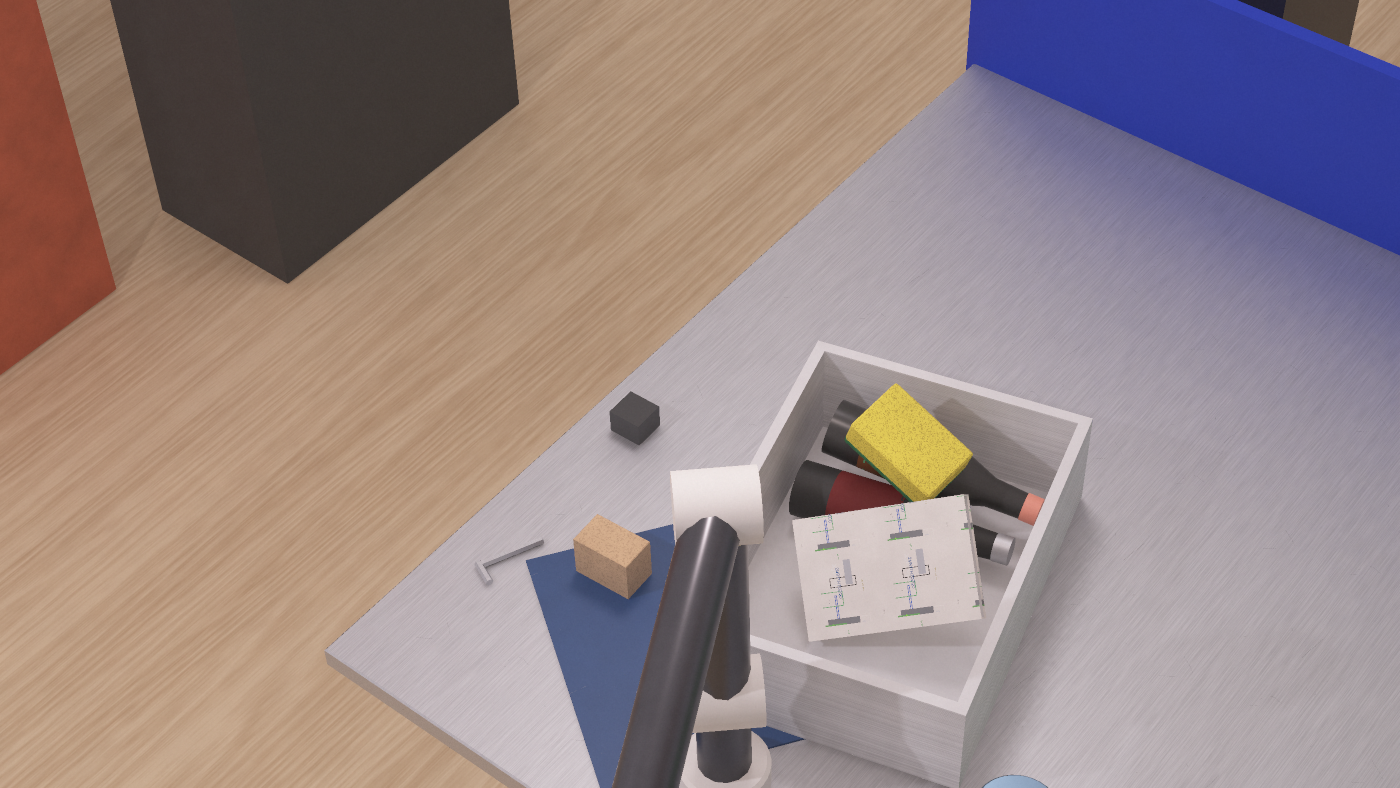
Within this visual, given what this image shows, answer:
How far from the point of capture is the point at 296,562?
3.261m

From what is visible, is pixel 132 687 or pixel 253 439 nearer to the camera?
pixel 132 687

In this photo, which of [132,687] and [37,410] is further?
[37,410]

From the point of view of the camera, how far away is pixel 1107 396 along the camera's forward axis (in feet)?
8.589

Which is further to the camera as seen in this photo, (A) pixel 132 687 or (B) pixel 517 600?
(A) pixel 132 687

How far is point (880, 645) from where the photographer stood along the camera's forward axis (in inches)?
93.78

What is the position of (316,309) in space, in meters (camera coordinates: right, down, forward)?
(-0.579, -0.128, 3.602)

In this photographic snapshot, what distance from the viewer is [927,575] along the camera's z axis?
2.330 m

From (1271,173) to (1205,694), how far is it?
75.1 cm

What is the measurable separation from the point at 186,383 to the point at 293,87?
0.463 meters

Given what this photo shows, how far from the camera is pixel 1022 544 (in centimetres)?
246.8

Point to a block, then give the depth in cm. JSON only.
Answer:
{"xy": [634, 418], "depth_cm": 257.0}

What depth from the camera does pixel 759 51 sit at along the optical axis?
4006 mm

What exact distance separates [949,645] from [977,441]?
0.241 meters

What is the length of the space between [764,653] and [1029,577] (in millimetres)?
279

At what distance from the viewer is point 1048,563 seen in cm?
241.7

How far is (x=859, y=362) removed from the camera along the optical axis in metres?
2.494

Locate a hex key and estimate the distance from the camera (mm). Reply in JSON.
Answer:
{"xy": [504, 556], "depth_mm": 2472}

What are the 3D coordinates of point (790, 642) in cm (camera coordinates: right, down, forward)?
(9.1, 24.9, 238.7)
